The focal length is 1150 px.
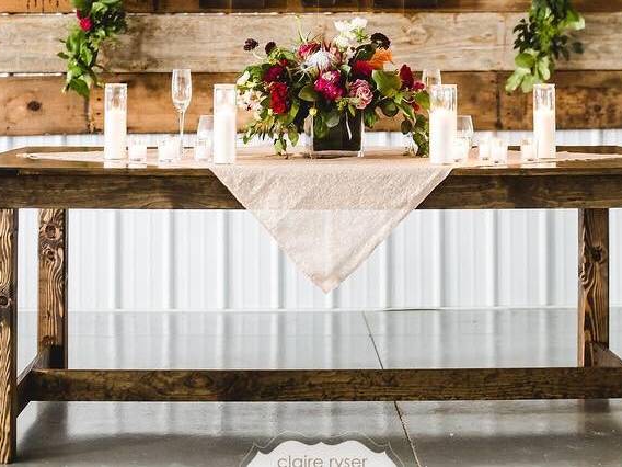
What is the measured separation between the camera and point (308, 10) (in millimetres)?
5043

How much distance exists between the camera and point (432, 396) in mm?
3050

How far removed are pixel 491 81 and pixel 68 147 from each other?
82.7 inches

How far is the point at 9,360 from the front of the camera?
2871mm

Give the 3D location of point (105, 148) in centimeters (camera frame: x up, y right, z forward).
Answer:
(24, -57, 320)

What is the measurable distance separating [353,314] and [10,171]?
2.52m

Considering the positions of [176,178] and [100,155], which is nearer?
[176,178]

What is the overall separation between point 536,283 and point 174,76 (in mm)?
2515

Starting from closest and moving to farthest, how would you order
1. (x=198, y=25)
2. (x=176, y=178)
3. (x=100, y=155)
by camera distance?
(x=176, y=178), (x=100, y=155), (x=198, y=25)

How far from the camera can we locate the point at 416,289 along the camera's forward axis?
519 cm

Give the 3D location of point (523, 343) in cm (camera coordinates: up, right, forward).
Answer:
(-43, 82, 442)

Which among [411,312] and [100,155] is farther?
[411,312]

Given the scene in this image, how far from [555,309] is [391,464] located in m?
2.51

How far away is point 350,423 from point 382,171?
0.81 metres

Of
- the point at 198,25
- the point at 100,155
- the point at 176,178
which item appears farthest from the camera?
the point at 198,25

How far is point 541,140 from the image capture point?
322 cm

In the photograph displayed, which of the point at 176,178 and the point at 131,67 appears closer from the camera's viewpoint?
the point at 176,178

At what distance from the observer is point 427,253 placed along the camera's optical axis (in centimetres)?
519

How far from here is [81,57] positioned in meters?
4.89

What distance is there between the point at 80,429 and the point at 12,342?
1.43 feet

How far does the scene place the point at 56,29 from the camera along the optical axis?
5.00 meters

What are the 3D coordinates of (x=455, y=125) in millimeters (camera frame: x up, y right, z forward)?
(284, 379, 3008)

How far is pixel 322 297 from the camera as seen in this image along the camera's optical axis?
5172 mm
